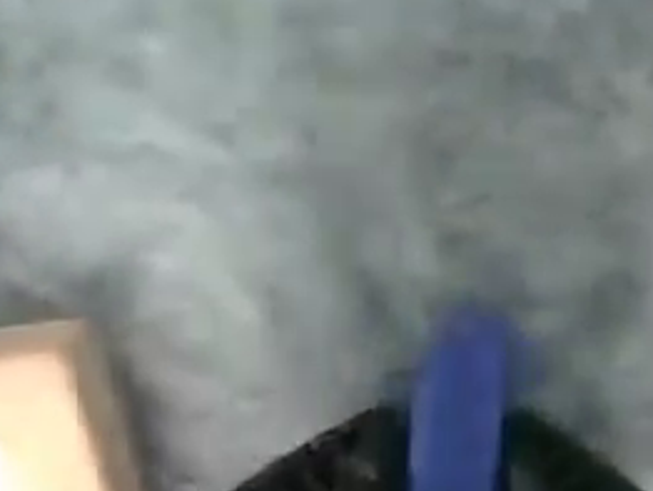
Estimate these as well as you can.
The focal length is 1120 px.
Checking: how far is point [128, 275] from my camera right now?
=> 12.1 cm.
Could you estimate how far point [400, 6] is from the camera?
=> 10.7 cm.
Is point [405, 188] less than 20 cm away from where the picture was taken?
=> Yes.
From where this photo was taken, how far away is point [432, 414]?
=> 11.0 cm.
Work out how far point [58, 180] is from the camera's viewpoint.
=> 11.9 cm.
